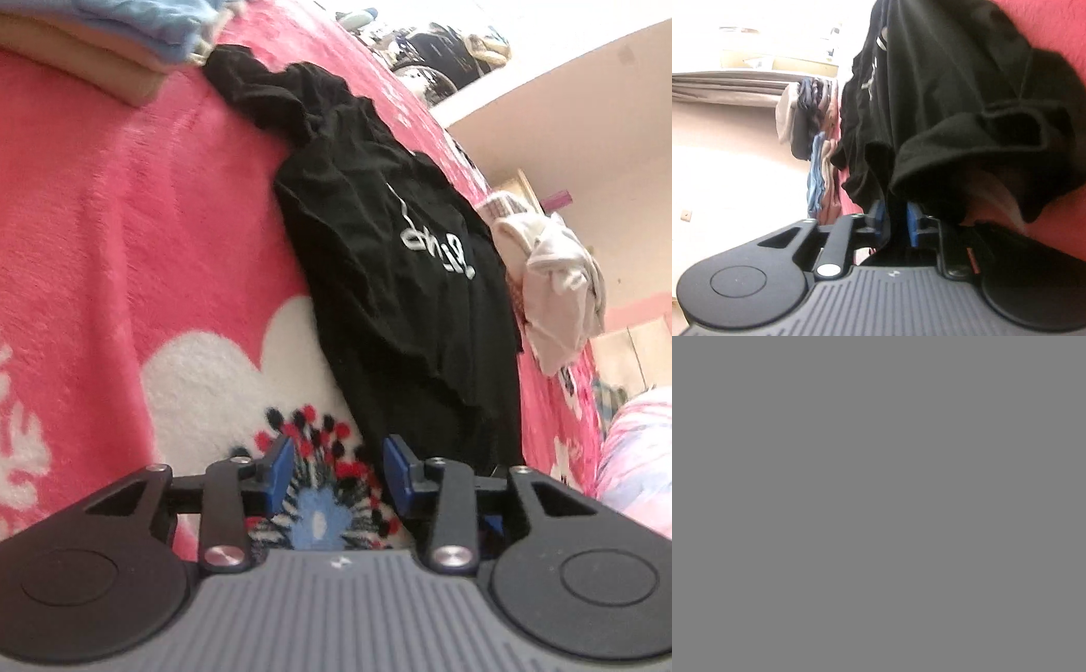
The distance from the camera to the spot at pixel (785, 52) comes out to 191 cm.
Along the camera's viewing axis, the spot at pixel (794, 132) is 72 cm out.
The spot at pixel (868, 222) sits 10 cm from the camera.
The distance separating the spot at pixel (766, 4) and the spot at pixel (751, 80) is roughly 161 cm.
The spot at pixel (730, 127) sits 161 cm from the camera.
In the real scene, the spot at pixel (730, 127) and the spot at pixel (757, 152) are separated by 41 cm, point to point.
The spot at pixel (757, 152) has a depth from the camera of 158 cm.
